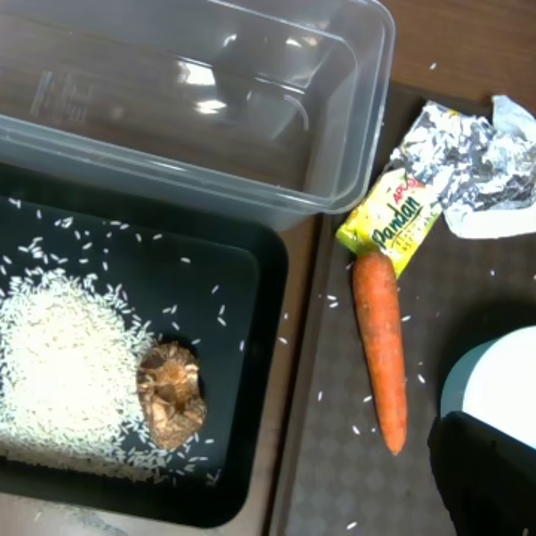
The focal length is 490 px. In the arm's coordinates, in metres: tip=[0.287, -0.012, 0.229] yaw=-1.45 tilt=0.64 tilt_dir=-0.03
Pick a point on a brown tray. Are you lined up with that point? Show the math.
Brown tray: pixel (474, 295)
Where the gripper would land if it went straight down: (164, 380)
Error right in the picture ≈ 0.226 m
Error up in the picture ≈ 0.060 m
Picture right, in the arm's axes = (cos(yaw), sin(yaw)) = (cos(-1.45), sin(-1.45)) = (0.121, -0.993)
Picture up, in the arm's axes = (-sin(yaw), cos(yaw)) = (0.993, 0.121)
Move = error right · picture right + error up · picture up = 0.226 · (0.121, -0.993) + 0.060 · (0.993, 0.121) = (0.087, -0.217) m
Goal = tip + move = (0.287, -0.012) + (0.087, -0.217) = (0.374, -0.229) m
Length of the move = √(0.087² + (-0.217)²) = 0.234 m
Lined up (within 0.02 m)? 0.234 ≥ 0.02, so no
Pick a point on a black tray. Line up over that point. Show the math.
Black tray: pixel (235, 250)
Where the gripper would land if it went straight down: (164, 380)
Error right in the picture ≈ 0.049 m
Error up in the picture ≈ 0.089 m
Picture right, in the arm's axes = (cos(yaw), sin(yaw)) = (cos(-1.45), sin(-1.45)) = (0.121, -0.993)
Picture up, in the arm's axes = (-sin(yaw), cos(yaw)) = (0.993, 0.121)
Move = error right · picture right + error up · picture up = 0.049 · (0.121, -0.993) + 0.089 · (0.993, 0.121) = (0.094, -0.038) m
Goal = tip + move = (0.287, -0.012) + (0.094, -0.038) = (0.381, -0.050) m
Length of the move = √(0.094² + (-0.038)²) = 0.101 m
Already lined up (within 0.02 m)? 0.101 ≥ 0.02, so no
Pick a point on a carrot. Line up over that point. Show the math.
Carrot: pixel (374, 276)
Where the gripper would land if it went straight down: (164, 380)
Error right in the picture ≈ 0.137 m
Error up in the picture ≈ 0.068 m
Picture right, in the arm's axes = (cos(yaw), sin(yaw)) = (cos(-1.45), sin(-1.45)) = (0.121, -0.993)
Picture up, in the arm's axes = (-sin(yaw), cos(yaw)) = (0.993, 0.121)
Move = error right · picture right + error up · picture up = 0.137 · (0.121, -0.993) + 0.068 · (0.993, 0.121) = (0.084, -0.128) m
Goal = tip + move = (0.287, -0.012) + (0.084, -0.128) = (0.371, -0.140) m
Length of the move = √(0.084² + (-0.128)²) = 0.153 m
Already lined up (within 0.02 m)? 0.153 ≥ 0.02, so no
